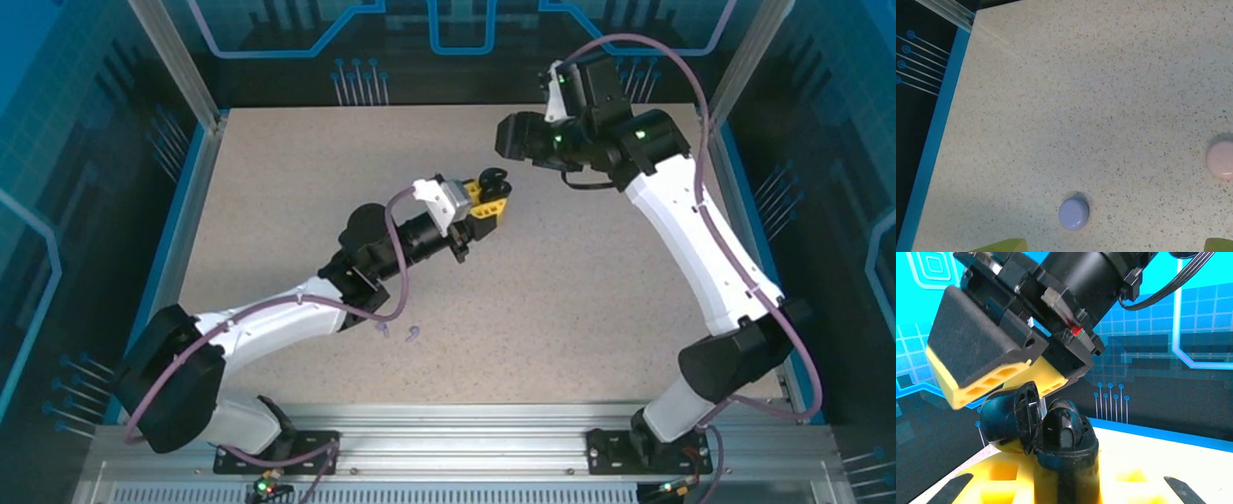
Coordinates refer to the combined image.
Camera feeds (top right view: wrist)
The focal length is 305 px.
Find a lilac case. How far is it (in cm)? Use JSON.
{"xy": [1073, 213], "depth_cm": 45.6}
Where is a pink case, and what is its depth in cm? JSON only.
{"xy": [1227, 159], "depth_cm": 37.2}
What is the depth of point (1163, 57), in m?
0.470
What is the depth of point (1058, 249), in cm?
47.5
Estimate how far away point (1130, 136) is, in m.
0.464
